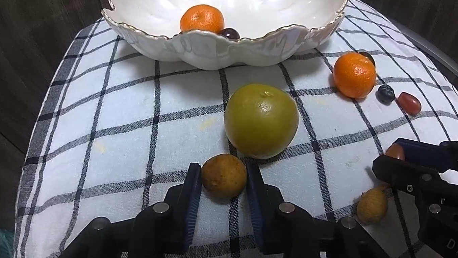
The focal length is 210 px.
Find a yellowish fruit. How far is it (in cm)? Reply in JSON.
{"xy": [262, 115], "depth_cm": 11.3}
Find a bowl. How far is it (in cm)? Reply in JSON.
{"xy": [282, 13], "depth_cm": 25.9}
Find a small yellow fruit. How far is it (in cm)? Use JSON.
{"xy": [371, 207], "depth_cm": 9.4}
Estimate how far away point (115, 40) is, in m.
0.248
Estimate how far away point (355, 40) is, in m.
0.229
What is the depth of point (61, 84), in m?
0.200
